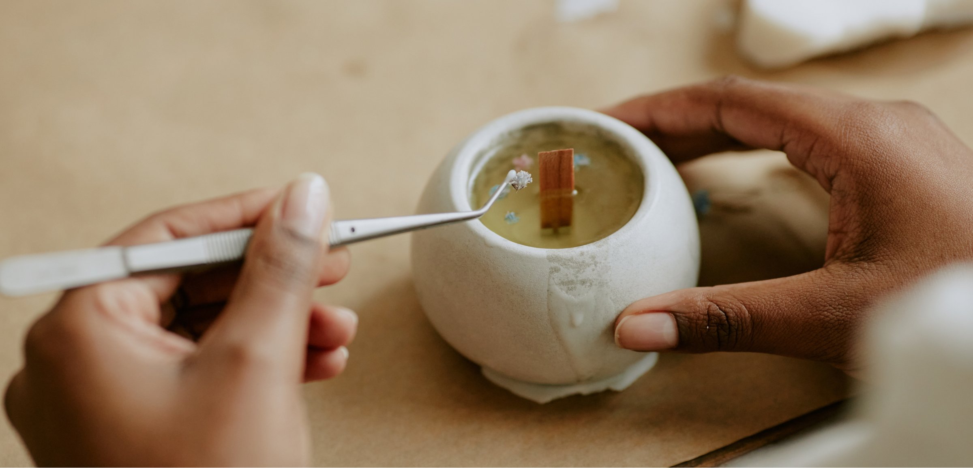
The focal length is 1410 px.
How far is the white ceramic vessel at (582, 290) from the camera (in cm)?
42.3
